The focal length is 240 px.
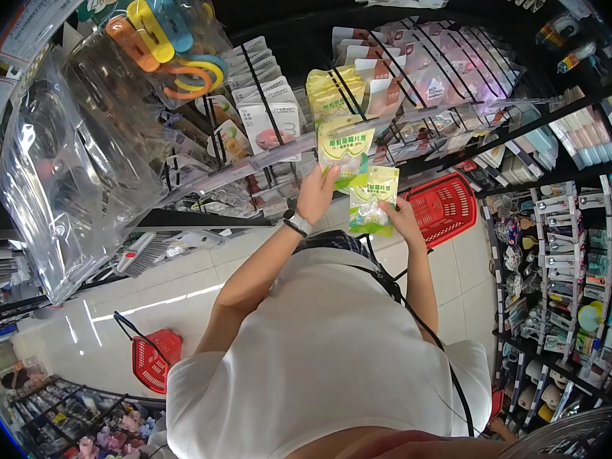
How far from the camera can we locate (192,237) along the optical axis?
2.803 feet

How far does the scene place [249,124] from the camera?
0.404 m

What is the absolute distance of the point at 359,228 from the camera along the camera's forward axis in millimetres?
562

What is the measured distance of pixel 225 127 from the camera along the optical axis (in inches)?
15.10

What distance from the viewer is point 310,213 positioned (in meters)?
0.418

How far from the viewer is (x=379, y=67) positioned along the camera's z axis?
38.6cm

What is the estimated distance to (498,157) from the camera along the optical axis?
980 mm

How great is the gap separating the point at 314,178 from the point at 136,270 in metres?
0.908

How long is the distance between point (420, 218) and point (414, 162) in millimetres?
394

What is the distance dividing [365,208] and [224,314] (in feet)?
1.251

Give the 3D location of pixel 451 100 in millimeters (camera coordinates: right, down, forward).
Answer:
(394, -349, 478)

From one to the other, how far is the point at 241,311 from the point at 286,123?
345 mm

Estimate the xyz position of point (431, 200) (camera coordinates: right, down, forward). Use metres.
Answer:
(0.884, -0.203, 1.482)

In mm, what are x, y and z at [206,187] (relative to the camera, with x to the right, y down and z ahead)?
(-157, -66, 347)

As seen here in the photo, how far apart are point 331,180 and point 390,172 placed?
6.27 inches

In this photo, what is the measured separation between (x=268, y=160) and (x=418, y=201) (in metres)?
1.362

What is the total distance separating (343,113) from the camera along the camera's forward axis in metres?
0.441

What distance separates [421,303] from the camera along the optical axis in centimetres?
43.8
